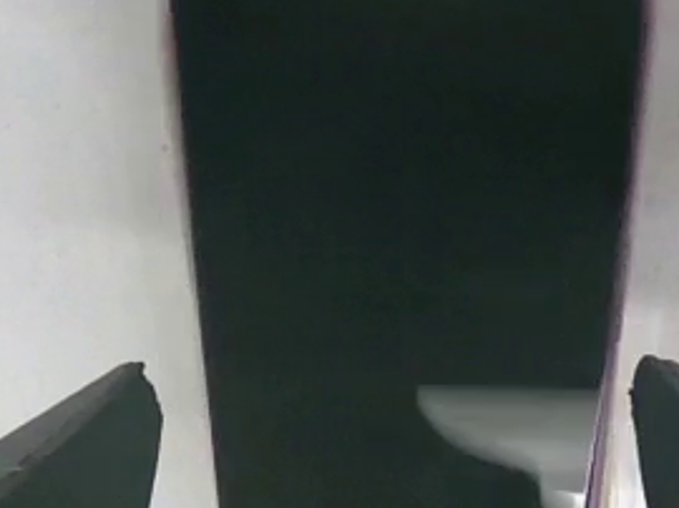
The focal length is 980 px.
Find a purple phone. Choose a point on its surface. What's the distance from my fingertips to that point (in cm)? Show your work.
Where the fingertips would meet: at (396, 383), depth ≈ 14.9 cm
Purple phone: at (411, 71), depth ≈ 14.6 cm
Forward = object depth − fingertip depth = 14.6 − 14.9 = -0.3 cm
Right of the fingertips ≈ 0.2 cm
Down from the fingertips ≈ -4.7 cm
Straight-line distance = √(forward² + right² + down²) = √((-0.3)² + 0.2² + (-4.7)²) = 4.7 cm
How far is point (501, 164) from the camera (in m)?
0.149
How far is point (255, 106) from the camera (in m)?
0.153
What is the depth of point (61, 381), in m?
0.207
